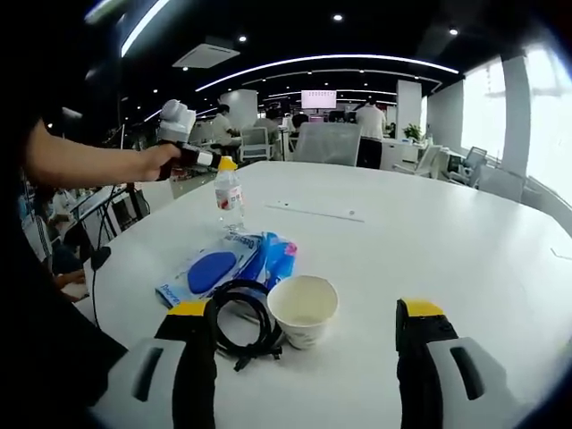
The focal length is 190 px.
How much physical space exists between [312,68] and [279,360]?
566.5 cm

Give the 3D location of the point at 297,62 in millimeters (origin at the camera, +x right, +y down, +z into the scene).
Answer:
(-82, -3957, 3596)

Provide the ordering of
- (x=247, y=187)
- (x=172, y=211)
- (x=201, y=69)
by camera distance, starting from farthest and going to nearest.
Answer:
(x=201, y=69) → (x=247, y=187) → (x=172, y=211)

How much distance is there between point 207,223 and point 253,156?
2673 mm

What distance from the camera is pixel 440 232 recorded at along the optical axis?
1.337 feet

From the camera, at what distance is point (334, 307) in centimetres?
18.5

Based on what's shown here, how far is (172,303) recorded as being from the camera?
0.761ft

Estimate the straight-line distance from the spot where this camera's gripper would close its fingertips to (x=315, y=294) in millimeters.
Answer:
96

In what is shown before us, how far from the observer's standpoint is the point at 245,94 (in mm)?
4659

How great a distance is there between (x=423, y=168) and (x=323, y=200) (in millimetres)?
1770

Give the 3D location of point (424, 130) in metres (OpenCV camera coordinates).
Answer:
(3.502, -2.470, 4.047)

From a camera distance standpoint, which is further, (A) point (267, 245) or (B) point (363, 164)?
(B) point (363, 164)

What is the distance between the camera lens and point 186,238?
43.1 cm

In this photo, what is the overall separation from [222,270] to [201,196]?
19.98 inches

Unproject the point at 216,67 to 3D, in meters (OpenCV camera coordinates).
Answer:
(-2.080, -3.742, 3.233)

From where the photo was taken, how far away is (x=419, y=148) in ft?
8.06

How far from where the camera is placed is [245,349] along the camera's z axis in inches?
7.07

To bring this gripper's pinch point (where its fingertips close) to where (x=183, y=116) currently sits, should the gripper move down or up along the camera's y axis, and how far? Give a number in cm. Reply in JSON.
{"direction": "up", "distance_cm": 23.2}

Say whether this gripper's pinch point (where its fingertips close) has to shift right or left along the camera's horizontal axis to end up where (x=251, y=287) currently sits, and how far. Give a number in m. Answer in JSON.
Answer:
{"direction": "left", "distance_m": 0.082}

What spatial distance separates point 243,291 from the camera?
0.872 ft

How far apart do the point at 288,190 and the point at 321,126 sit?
0.72 metres

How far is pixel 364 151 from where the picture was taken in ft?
7.07

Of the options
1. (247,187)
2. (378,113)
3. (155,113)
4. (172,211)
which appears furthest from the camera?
(155,113)

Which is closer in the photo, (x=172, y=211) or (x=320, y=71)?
(x=172, y=211)

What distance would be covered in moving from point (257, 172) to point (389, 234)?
30.31 inches

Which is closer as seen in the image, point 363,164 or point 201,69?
point 363,164

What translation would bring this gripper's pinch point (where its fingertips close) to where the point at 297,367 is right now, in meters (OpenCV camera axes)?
(-0.015, 0.126, 0.048)
